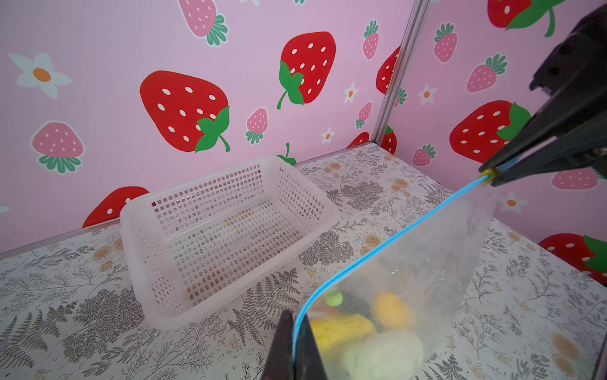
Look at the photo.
Question: Where along the depth axis is the table at column 65, row 296, counting from the camera?
Answer: 0.374 m.

Question: Grasp planning: width of the basket at column 211, row 250?
Answer: 0.357 m.

Question: What depth does the camera see the corner post at column 395, row 83 at?
Answer: 0.785 m.

Question: i need the depth for the basket at column 211, row 250
Answer: 0.455 m.

